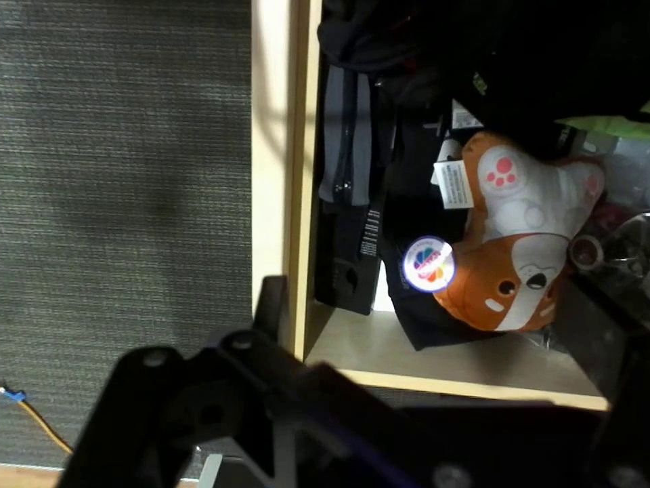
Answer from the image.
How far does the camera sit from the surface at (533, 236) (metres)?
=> approx. 0.299 m
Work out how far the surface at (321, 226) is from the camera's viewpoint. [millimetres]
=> approx. 388 mm
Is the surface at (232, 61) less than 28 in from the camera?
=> no
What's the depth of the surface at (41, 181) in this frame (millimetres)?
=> approx. 1046 mm
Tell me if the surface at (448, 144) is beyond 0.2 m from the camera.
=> yes
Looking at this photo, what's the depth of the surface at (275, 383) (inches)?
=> approx. 3.7 in
